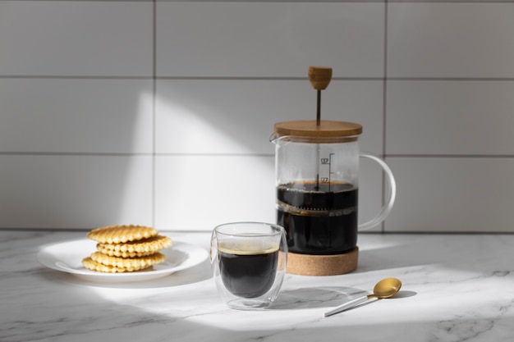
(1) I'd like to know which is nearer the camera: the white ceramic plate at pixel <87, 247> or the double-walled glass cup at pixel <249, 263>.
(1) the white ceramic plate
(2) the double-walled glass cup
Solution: 2
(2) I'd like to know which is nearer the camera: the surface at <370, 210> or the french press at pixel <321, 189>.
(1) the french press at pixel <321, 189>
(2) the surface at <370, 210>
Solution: 1
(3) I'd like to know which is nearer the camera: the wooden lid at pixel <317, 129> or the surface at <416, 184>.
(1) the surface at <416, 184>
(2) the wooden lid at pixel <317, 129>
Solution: 2
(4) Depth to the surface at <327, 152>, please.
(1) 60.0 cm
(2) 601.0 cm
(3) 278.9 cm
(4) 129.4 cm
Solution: 4
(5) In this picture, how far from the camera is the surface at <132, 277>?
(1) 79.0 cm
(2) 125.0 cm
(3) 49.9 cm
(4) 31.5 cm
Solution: 2
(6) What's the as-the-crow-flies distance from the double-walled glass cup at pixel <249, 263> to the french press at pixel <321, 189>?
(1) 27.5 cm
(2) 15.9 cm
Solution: 2
